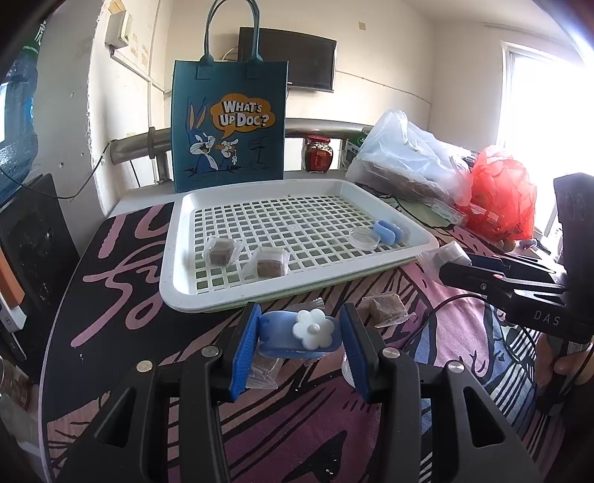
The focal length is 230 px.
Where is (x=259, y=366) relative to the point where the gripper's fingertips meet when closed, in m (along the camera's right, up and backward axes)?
(-0.026, -0.043, -0.005)

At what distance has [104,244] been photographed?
253 mm

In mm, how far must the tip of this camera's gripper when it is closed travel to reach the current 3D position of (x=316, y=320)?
25

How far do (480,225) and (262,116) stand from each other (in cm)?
52.6

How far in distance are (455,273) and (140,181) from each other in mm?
822

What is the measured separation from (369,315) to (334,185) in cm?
29.0

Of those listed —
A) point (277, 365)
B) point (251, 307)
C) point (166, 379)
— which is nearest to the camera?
point (166, 379)

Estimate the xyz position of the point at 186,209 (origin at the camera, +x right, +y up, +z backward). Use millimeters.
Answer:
(-168, 60, -312)

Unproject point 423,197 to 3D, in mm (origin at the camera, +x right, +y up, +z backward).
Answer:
(278, 115, -443)

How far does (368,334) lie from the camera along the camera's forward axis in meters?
0.090

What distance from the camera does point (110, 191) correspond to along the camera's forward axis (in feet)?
1.255

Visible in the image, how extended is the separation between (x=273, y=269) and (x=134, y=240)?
8.91 inches

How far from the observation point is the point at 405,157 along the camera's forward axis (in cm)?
47.5

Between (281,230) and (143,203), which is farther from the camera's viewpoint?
(143,203)

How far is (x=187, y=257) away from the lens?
231 millimetres

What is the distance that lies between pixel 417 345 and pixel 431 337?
0.021 meters

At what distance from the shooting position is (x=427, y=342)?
17.2 cm

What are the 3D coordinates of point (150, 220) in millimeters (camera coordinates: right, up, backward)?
(-242, 48, -317)

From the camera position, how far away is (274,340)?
0.335ft

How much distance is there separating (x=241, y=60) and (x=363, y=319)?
1.589 meters

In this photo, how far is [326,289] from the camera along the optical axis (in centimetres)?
22.8

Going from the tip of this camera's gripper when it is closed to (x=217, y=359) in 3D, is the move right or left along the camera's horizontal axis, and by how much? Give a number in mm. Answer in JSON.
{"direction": "left", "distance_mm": 29}

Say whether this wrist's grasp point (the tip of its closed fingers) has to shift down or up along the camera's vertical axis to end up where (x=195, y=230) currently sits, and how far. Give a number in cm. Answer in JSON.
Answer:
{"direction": "up", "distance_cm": 6.1}

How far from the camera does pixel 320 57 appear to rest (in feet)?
4.099

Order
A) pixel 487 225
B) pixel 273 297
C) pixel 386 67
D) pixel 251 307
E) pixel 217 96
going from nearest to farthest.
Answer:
pixel 251 307, pixel 273 297, pixel 487 225, pixel 217 96, pixel 386 67

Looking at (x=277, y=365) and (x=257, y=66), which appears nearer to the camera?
(x=277, y=365)
